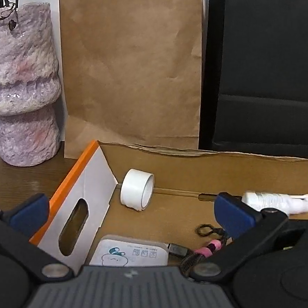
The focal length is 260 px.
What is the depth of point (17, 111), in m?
0.326
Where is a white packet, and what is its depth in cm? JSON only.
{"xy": [128, 251], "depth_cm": 19.9}
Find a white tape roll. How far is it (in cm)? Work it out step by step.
Position in the image: (136, 189)
Opposite edges: (131, 208), (141, 170)
Span in the image = √((141 − 131)² + (208 − 170)²) = 39 px
Actual span ≈ 4.5 cm
Distance from the camera = focal length × actual span / span in the image = 260 × 4.5 / 39 = 30.0 cm
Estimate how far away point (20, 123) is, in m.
0.354
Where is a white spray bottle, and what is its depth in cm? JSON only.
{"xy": [276, 200], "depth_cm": 26.8}
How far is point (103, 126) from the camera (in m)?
0.388
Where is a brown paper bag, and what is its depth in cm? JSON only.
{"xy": [131, 62], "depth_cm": 34.2}
